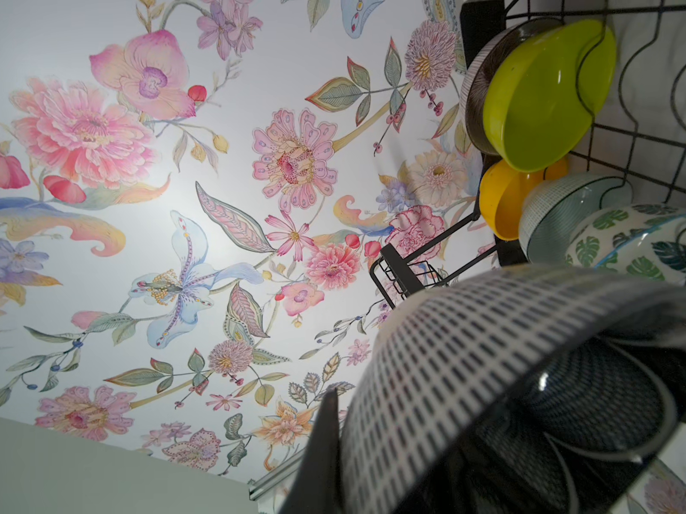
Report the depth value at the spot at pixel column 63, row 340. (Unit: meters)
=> Roughly 0.480 m
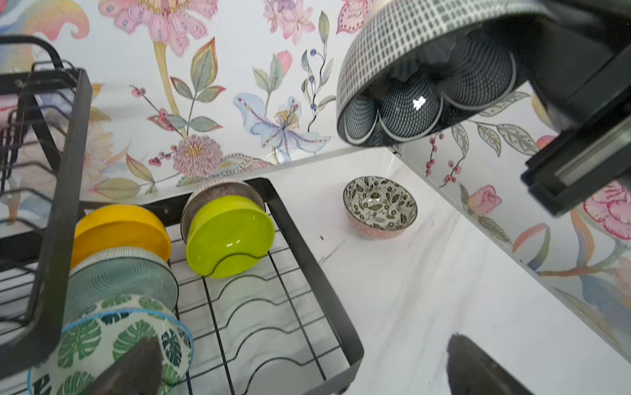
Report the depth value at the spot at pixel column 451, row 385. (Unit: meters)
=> Roughly 0.098 m
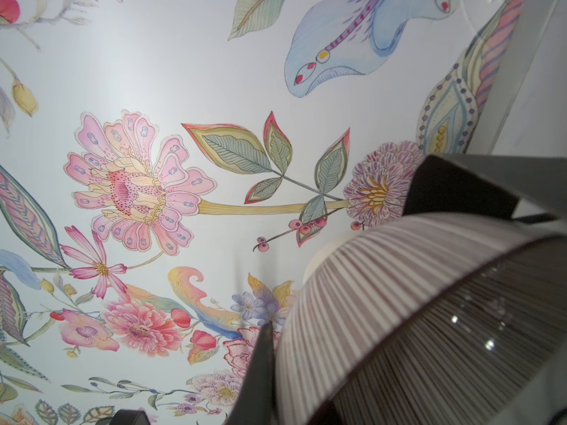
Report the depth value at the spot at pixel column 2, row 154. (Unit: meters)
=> Roughly 0.224 m
